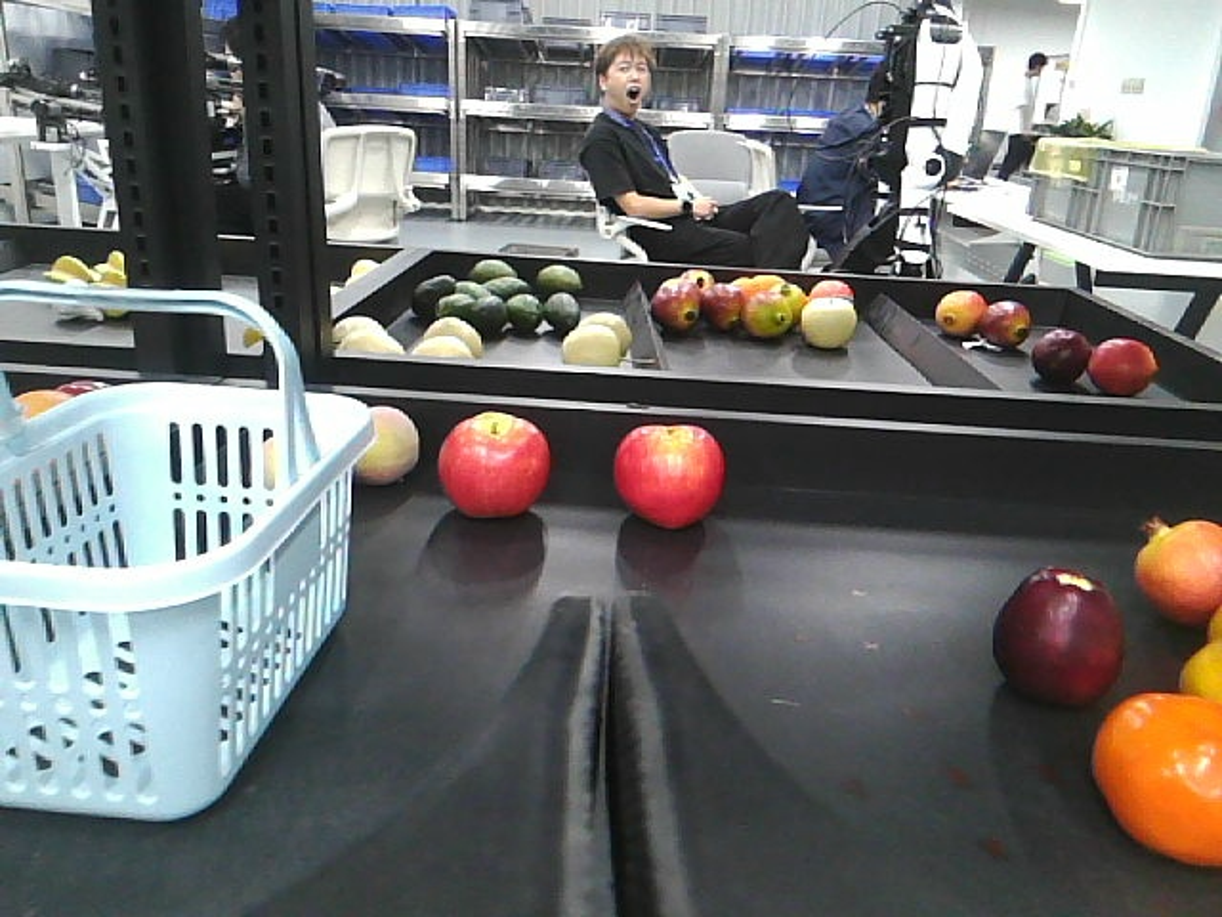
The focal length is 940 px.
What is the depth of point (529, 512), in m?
0.86
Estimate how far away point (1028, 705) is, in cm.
60.9
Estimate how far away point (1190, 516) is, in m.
0.91
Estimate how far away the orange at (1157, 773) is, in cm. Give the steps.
Physical span ≈ 7.9 cm
Edges: (1157, 694), (1157, 851)
Span in pixels = 851 - 694 = 157 px
Depth = focal length · physical span / span in pixels = 940 · 7.9 / 157 = 47.3 cm
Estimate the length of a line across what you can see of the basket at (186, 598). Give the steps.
Physical span ≈ 26.9 cm
Edges: (186, 291), (186, 814)
Span in pixels = 814 - 291 = 523 px
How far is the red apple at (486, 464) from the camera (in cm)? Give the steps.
Physical span ≈ 9.7 cm
Edges: (438, 464), (550, 464)
Span in pixels = 550 - 438 = 112 px
Depth = focal length · physical span / span in pixels = 940 · 9.7 / 112 = 81.4 cm
